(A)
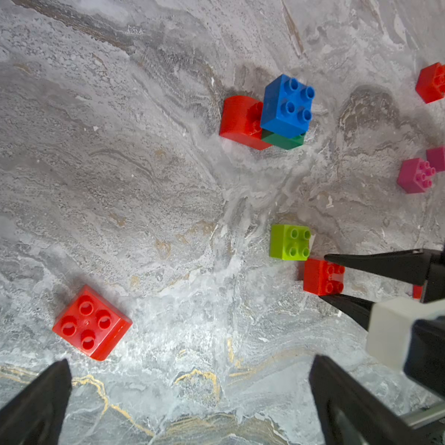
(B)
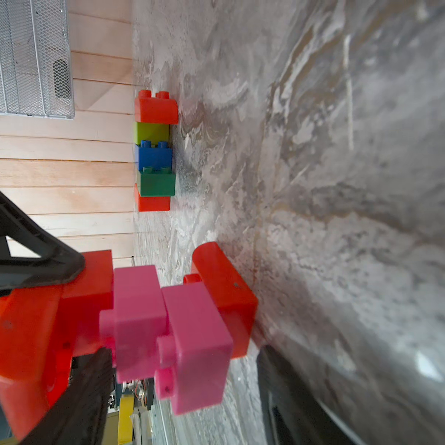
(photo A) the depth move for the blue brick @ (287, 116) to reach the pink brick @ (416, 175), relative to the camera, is farther
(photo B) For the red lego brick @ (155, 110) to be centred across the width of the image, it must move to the right.
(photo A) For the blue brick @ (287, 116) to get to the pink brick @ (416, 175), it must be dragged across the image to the right.
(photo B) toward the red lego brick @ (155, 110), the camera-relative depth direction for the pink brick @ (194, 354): farther
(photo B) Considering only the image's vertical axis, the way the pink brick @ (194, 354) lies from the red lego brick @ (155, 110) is down.
